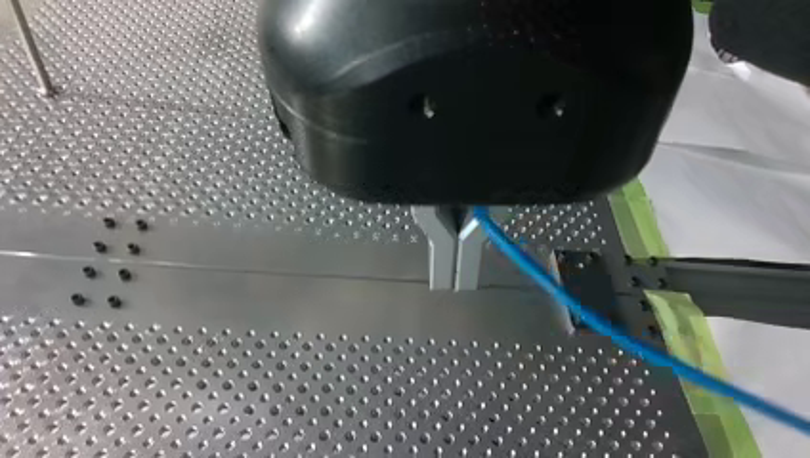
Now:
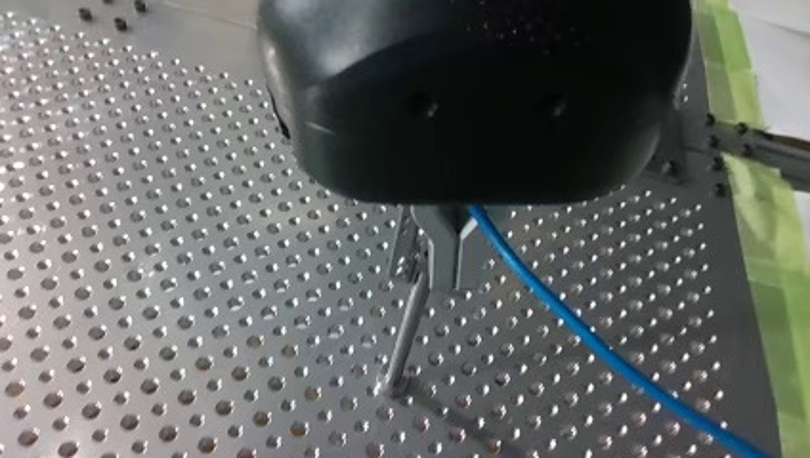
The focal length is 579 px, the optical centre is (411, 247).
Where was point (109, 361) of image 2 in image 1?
out of view
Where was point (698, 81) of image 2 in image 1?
[608, 222]
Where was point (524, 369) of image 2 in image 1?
out of view
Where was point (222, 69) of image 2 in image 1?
[223, 326]
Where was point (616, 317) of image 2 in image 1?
out of view
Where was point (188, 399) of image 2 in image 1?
out of view
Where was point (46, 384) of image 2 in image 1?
out of view
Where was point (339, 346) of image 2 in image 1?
out of view
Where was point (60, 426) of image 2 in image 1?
out of view
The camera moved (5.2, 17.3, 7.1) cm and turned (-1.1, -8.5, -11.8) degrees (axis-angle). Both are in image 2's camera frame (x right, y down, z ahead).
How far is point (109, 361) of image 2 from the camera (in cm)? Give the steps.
Match in image 1: out of view, so can't triangulate
Depth ~ 30.6 cm
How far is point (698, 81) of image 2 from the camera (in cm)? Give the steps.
Match in image 1: (608, 222)
Lens distortion: small
Corrected for the turn = (608, 222) rotated by (1.1, 8.5, 11.8) degrees = (711, 262)
Disparity in y = 262 - 81 = 181 px
Pixels from centre = 262 - 247 = 15 px
Depth = (focal length * move down - pixels from centre * move ahead) / disparity = (579 * 17.3 - 15 * 7.1) / 181 = (10016.7 - 106.5) / 181 = 9910.2 / 181 = 54.8 cm
